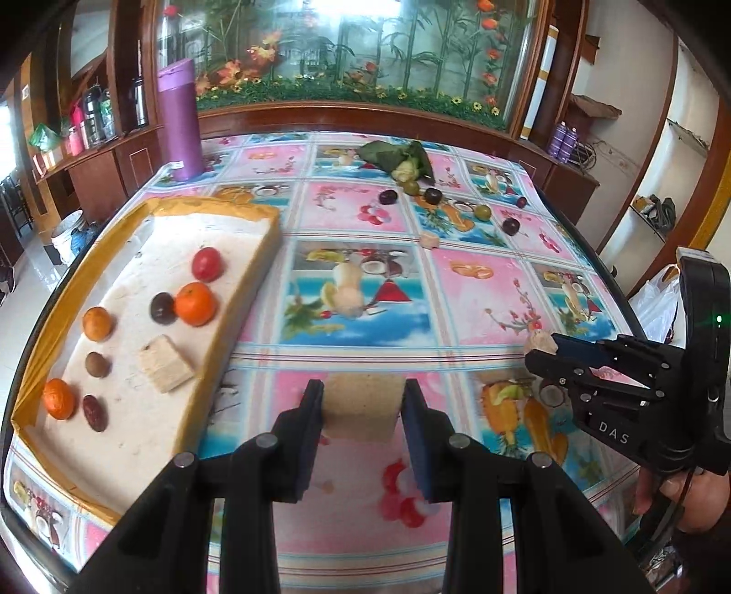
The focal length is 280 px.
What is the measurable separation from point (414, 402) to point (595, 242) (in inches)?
69.53

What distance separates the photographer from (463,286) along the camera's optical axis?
0.271 metres

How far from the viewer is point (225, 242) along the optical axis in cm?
26.9

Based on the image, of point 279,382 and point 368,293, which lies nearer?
point 279,382

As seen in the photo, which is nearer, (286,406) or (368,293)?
(286,406)

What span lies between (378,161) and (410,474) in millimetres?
454

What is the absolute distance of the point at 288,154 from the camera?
0.442m

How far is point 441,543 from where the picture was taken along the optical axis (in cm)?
12.5

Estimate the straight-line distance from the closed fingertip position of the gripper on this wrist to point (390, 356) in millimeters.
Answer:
85

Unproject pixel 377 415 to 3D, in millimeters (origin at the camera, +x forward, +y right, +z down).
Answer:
(106, 7, 40)

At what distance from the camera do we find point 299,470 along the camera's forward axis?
0.226 ft

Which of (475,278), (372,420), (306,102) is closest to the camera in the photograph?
(372,420)

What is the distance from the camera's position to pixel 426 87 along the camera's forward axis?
97.3 centimetres

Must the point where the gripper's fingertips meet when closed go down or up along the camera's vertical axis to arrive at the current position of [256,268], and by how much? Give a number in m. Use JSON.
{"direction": "up", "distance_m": 0.072}

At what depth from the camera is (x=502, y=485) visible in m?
0.062

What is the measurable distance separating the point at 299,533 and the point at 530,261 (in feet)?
1.257

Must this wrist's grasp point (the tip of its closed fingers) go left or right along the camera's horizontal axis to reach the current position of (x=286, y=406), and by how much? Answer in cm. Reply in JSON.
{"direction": "left", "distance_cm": 5.0}

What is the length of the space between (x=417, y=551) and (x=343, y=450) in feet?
0.275

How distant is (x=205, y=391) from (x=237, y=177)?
14.63 inches

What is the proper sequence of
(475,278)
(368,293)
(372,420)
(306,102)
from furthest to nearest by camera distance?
(306,102) > (475,278) > (368,293) > (372,420)

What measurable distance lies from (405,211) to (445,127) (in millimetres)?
1068

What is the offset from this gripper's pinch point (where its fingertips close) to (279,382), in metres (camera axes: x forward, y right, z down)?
(0.057, -0.057, 0.013)

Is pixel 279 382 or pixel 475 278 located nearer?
pixel 279 382

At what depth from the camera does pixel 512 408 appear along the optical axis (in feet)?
0.628

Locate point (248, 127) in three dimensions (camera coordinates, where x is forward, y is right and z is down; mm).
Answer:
(993, -512, -851)

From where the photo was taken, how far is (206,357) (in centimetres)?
15.0

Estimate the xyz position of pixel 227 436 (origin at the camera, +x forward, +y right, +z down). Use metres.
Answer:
(0.158, -0.088, 0.080)
